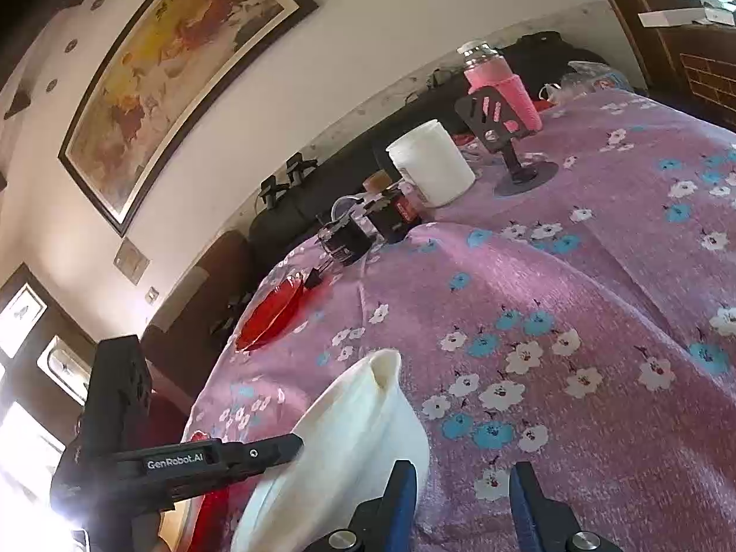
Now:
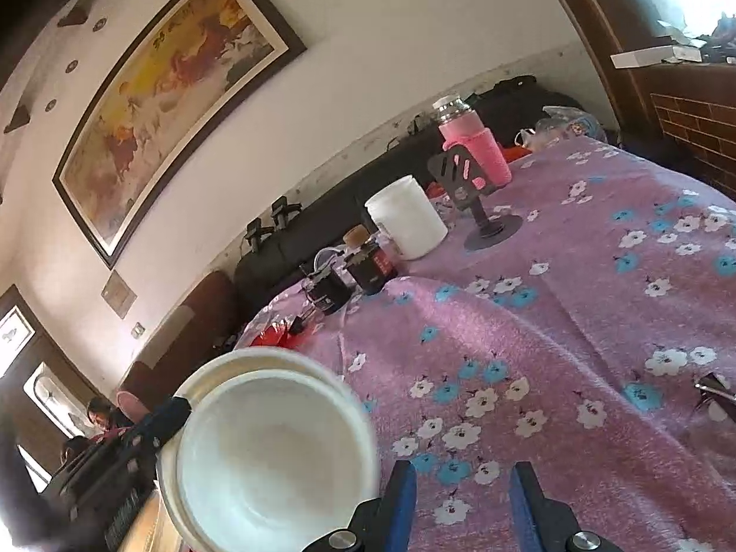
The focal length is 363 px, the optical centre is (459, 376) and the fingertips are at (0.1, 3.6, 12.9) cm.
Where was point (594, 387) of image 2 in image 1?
[660, 343]
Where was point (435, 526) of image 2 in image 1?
[475, 502]
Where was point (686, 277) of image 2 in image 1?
out of view
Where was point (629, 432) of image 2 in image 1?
[701, 396]
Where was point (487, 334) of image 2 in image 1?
[529, 281]
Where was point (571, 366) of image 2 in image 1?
[631, 318]
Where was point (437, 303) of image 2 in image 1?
[469, 249]
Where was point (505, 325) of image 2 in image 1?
[549, 271]
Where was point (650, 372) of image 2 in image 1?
[716, 331]
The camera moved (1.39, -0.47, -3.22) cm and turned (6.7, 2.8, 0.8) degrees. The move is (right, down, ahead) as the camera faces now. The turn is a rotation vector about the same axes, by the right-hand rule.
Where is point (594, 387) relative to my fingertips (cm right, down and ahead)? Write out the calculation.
In image 1: (660, 343)
Lens distortion: too large to triangulate
Estimated depth ≈ 20.0 cm
Right of the camera ≈ 7.8 cm
Down from the camera ≈ 0.6 cm
Offset = (right, down, depth) - fingertips = (7.8, 0.6, 20.0) - (0.1, 3.6, 12.9) = (7.7, -3.0, 7.1) cm
Between the fingers? no
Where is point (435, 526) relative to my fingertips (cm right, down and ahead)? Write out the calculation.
In image 1: (475, 502)
Lens distortion: too large to triangulate
Estimated depth ≈ 20.7 cm
Right of the camera ≈ -1.5 cm
Down from the camera ≈ 9.1 cm
Offset = (right, down, depth) - fingertips = (-1.5, 9.1, 20.7) - (0.1, 3.6, 12.9) = (-1.6, 5.5, 7.8) cm
Between the fingers? no
